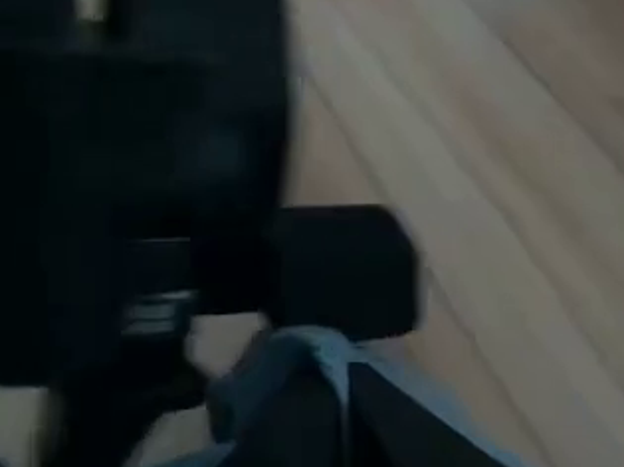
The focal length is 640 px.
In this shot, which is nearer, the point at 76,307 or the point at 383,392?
the point at 76,307

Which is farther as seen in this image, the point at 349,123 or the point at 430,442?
the point at 349,123

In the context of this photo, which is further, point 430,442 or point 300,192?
point 300,192

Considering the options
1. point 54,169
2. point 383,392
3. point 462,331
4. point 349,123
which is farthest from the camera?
point 349,123

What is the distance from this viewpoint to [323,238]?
129mm

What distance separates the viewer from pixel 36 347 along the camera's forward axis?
0.067 meters

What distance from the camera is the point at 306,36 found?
0.326 m

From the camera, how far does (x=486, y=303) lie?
245 mm

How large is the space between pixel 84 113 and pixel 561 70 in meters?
0.293

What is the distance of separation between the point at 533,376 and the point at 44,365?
197 mm

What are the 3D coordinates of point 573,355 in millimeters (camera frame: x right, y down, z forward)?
(94, 44, 234)

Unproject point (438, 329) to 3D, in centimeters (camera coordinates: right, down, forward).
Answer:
(4.7, 3.6, 23.9)

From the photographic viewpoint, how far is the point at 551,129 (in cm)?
29.2

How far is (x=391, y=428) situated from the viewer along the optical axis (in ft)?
0.259

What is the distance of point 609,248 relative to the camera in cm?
25.9

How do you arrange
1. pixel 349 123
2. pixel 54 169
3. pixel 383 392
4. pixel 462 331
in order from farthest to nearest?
pixel 349 123, pixel 462 331, pixel 383 392, pixel 54 169

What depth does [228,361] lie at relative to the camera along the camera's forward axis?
231 mm

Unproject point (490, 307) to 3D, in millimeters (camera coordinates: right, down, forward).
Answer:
(67, 28, 245)

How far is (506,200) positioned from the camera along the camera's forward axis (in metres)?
0.271

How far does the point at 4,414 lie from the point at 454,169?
0.664 ft

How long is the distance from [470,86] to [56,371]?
27.1cm

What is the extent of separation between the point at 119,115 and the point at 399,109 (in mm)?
245

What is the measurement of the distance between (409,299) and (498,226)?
5.41 inches
